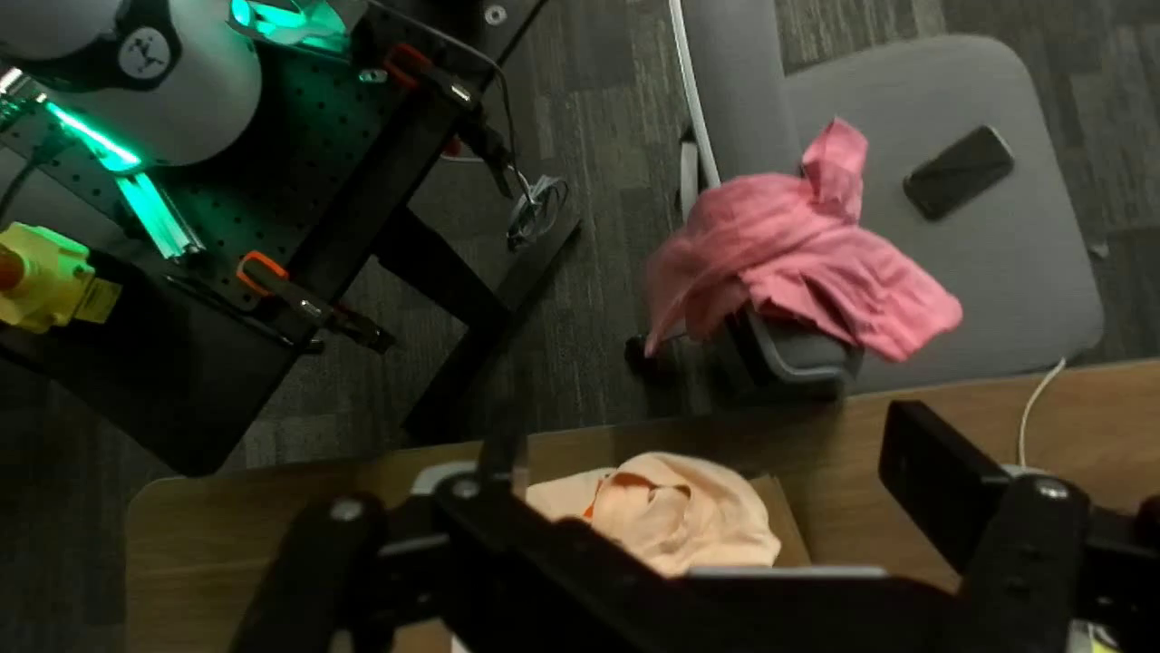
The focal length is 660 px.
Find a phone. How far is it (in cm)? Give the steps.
Position in the image: (972, 164)
Edge pixels: (913, 203), (1005, 143)
Apparent span = √((1005 - 913)² + (203 - 143)²) = 110 px
True span ≈ 16.1 cm
Distance from the camera = focal length × true span / apparent span = 660 × 16.1 / 110 = 96.6 cm
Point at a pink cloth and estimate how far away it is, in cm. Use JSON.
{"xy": [771, 248], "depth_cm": 44.7}
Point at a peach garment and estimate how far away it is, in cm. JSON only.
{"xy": [674, 506], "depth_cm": 49.8}
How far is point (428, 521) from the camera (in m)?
0.112
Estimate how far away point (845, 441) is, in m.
0.782
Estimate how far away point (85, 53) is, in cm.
44.6
